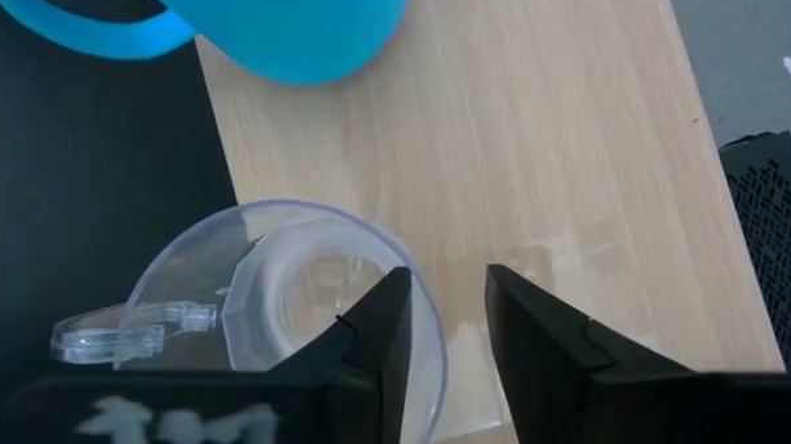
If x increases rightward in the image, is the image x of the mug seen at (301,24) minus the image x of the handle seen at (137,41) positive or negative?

positive

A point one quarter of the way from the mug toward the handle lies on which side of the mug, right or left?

left

